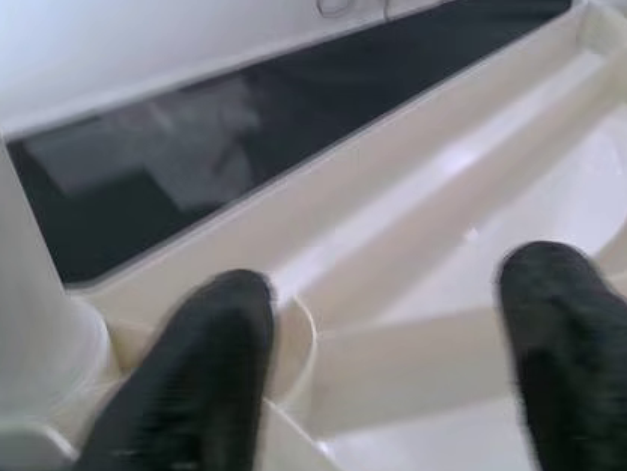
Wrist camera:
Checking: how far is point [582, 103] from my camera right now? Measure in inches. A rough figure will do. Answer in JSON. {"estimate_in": 14}
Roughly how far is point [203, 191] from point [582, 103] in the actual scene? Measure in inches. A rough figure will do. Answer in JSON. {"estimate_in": 9}
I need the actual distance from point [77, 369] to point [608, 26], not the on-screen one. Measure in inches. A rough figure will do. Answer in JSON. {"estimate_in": 16}
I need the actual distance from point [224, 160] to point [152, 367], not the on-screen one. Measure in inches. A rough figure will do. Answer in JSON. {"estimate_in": 11}
